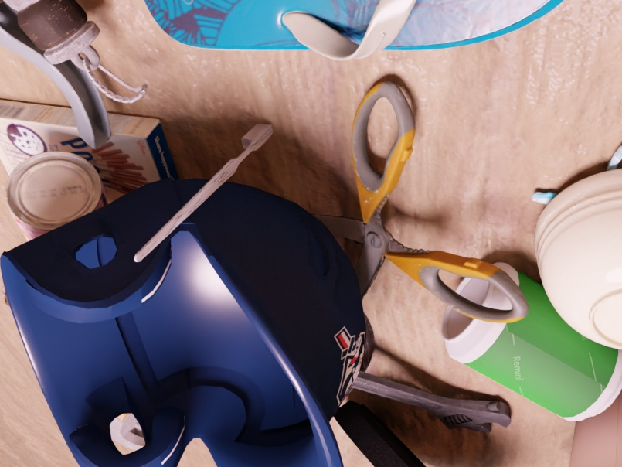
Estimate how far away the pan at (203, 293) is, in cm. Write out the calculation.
Edges: (1, 288), (351, 385)
Real size: about 34.9 cm
Size in pixels = sqrt((351 - 1)^2 + (385 - 288)^2) = 363 px
Focal length: about 710 px
Depth = focal length * real size / size in pixels = 710 * 34.9 / 363 = 68.3 cm
